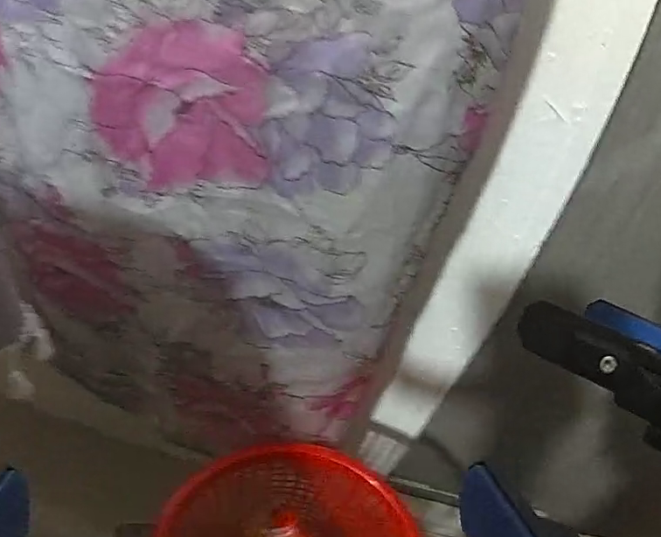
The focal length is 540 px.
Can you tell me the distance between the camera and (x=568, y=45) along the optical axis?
261mm

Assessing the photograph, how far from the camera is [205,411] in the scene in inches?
17.55

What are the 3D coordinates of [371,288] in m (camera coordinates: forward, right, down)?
(0.298, 0.023, 0.011)

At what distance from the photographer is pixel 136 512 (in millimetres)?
736

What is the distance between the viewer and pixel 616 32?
247mm

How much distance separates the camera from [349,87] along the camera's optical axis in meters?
0.224

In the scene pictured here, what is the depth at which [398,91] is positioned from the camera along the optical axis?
21.8cm

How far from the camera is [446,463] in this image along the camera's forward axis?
66.6 cm

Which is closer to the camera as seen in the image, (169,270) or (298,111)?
(298,111)

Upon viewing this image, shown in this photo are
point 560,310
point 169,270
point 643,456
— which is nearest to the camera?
point 560,310

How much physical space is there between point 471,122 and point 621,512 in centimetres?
73.0

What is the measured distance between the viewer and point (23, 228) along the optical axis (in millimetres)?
369

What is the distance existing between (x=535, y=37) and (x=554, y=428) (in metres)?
0.453

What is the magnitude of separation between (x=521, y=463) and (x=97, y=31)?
65.0 centimetres

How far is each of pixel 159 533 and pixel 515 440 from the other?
0.431 meters

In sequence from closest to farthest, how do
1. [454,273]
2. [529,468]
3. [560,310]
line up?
[560,310], [454,273], [529,468]

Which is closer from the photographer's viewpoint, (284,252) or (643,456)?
(284,252)

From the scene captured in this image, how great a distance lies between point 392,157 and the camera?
0.238 m

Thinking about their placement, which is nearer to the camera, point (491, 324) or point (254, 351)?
point (254, 351)

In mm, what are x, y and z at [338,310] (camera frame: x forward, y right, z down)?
(309, 5, 24)

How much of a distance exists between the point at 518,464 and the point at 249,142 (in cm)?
56.1

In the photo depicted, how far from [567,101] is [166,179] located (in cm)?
23.7

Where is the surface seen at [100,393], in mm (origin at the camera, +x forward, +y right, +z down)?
(522, -241, 131)
